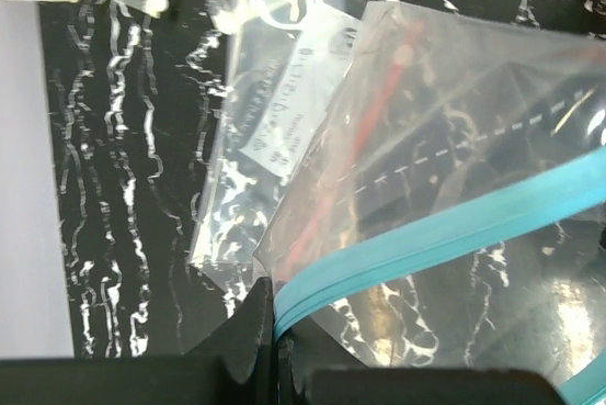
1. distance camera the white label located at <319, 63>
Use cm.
~34.7 cm.
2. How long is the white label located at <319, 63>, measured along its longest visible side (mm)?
~138 mm.
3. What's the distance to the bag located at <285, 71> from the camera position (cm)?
~36.0 cm.
